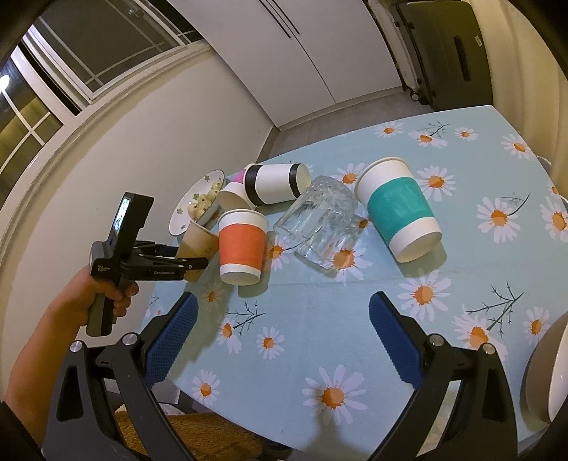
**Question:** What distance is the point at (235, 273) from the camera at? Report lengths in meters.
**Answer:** Approximately 0.270 m

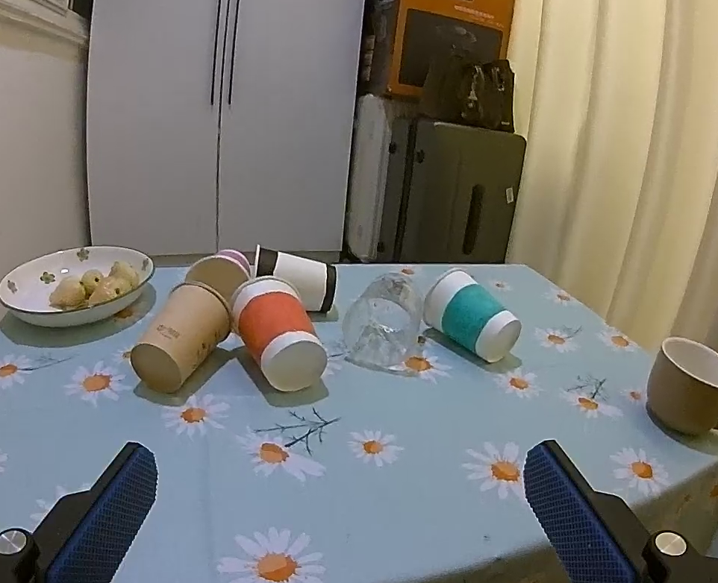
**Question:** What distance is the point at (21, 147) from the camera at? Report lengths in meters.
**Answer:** Approximately 0.925 m

